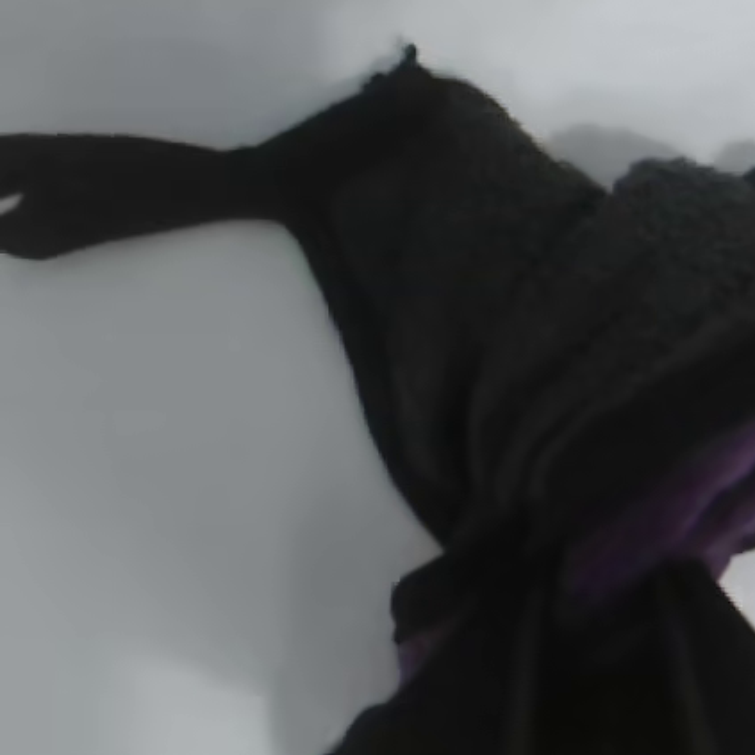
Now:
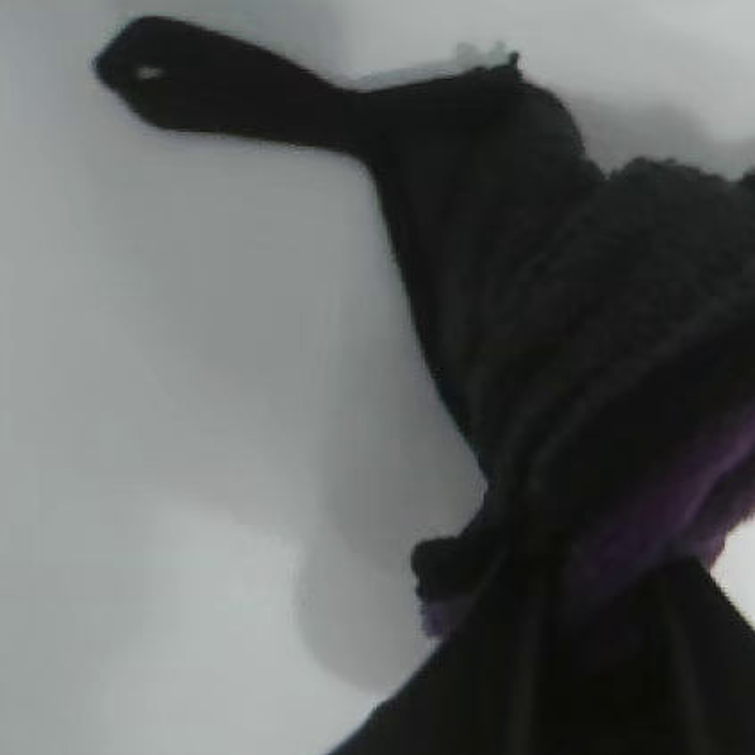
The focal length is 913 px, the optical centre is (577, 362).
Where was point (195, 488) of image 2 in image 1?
out of view
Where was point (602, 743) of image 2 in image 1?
moved
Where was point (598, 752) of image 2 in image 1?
moved
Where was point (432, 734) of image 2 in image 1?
on the gripper
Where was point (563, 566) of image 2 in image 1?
on the gripper
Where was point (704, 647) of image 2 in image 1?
on the gripper
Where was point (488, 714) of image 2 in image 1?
on the gripper
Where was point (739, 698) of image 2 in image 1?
on the gripper
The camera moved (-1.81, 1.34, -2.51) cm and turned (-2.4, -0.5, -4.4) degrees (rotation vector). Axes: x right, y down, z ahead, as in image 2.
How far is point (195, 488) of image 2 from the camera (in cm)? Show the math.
Match in image 1: out of view, so can't triangulate
Depth: about 16.1 cm
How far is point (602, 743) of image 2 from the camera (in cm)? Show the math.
Match in image 1: it moved, so can't triangulate
Depth: about 10.7 cm
